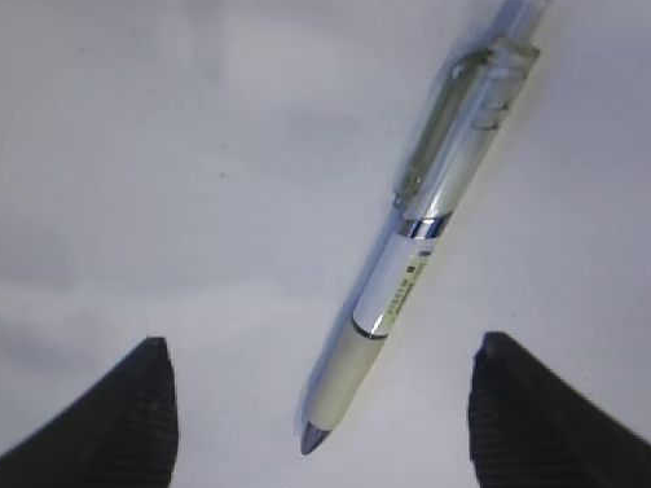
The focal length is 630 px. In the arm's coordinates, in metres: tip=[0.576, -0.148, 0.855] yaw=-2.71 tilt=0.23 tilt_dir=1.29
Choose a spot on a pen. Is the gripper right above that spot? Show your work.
Pen: at (484, 79)
Going straight down, the gripper lands at: (347, 196)
Gap right in the image ≈ 0.031 m
Gap up in the image ≈ 0.035 m
Image right, in the arm's axes = (cos(yaw), sin(yaw)) = (cos(-2.71), sin(-2.71)) = (-0.908, -0.418)
Image up, in the arm's axes = (-sin(yaw), cos(yaw)) = (0.418, -0.908)
Move = gap right · image right + gap up · image up = 0.031 · (-0.908, -0.418) + 0.035 · (0.418, -0.908) = (-0.014, -0.045) m
Target = tip + move = (0.576, -0.148) + (-0.014, -0.045) = (0.562, -0.193) m
Length of the move = √((-0.014)² + (-0.045)²) = 0.047 m
Lined up (within 0.02 m)? 0.047 ≥ 0.02, so no
